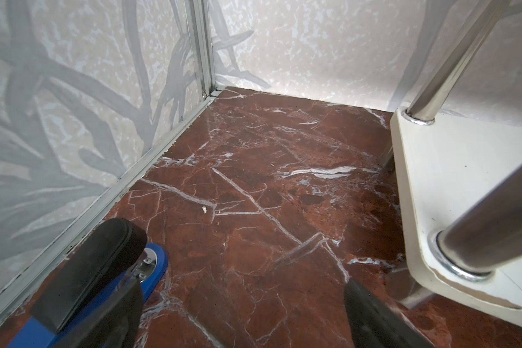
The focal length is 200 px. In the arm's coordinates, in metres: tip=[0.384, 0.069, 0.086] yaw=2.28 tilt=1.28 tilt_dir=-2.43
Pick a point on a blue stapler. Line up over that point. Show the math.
Blue stapler: at (153, 263)
Going straight down, the gripper lands at: (244, 334)
Gap right in the picture: about -0.078 m
Gap up in the picture: about 0.046 m
Picture right, in the arm's axes = (cos(yaw), sin(yaw)) = (cos(2.28), sin(2.28)) = (-0.651, 0.759)
Picture up, in the arm's axes = (-sin(yaw), cos(yaw)) = (-0.759, -0.651)
Move = gap right * picture right + gap up * picture up = -0.078 * (-0.651, 0.759) + 0.046 * (-0.759, -0.651) = (0.016, -0.089) m
Target = tip + move = (0.384, 0.069) + (0.016, -0.089) = (0.400, -0.020) m
Length of the move = sqrt(0.016^2 + (-0.089)^2) = 0.090 m
Lined up to begin with (within 0.02 m)? 0.090 >= 0.02, so no
